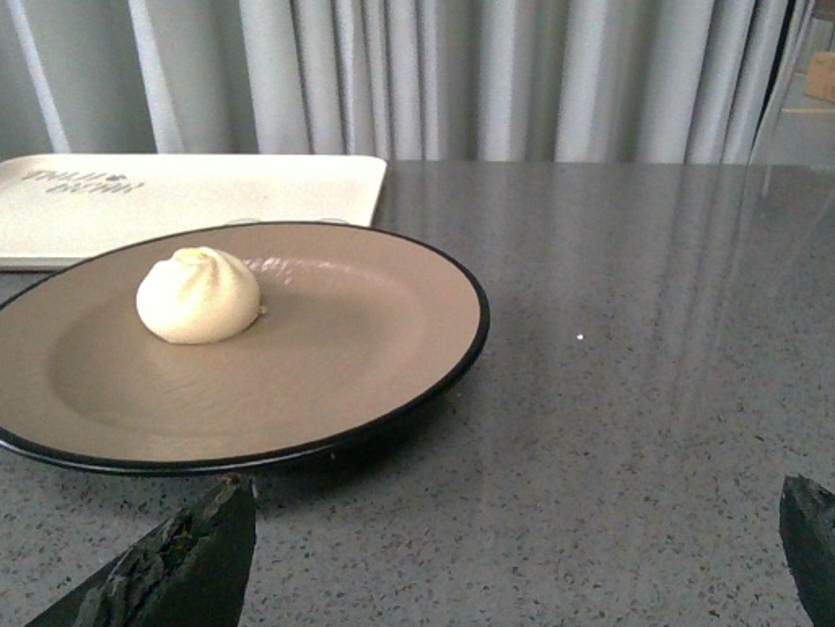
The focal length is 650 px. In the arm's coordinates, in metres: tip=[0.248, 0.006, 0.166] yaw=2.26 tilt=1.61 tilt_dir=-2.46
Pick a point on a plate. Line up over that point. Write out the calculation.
Plate: at (337, 360)
Going straight down, the gripper lands: below the picture
Offset right in the picture ≈ -0.065 m
Offset up in the picture ≈ 0.193 m
Picture right, in the arm's axes = (cos(yaw), sin(yaw)) = (cos(2.26), sin(2.26)) = (-0.636, 0.772)
Picture up, in the arm's axes = (-sin(yaw), cos(yaw)) = (-0.772, -0.636)
Move = offset right × picture right + offset up × picture up = -0.065 × (-0.636, 0.772) + 0.193 × (-0.772, -0.636) = (-0.108, -0.173) m
Goal = tip + move = (0.248, 0.006) + (-0.108, -0.173) = (0.140, -0.167) m
Distance to move = √((-0.108)² + (-0.173)²) = 0.204 m
Lined up before the move (within 0.02 m)? 0.204 ≥ 0.02, so no
